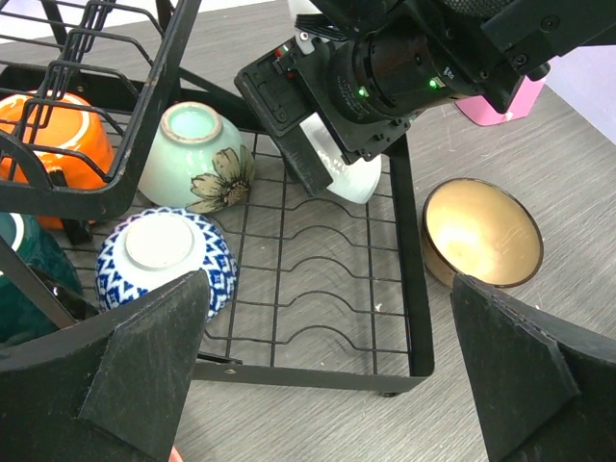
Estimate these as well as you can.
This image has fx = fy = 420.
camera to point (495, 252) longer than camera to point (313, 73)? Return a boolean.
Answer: true
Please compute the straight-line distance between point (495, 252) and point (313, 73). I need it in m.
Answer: 0.291
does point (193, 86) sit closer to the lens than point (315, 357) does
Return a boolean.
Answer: false
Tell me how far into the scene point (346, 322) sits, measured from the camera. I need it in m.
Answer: 0.398
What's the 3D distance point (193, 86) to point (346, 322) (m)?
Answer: 0.293
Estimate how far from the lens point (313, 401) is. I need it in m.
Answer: 0.355
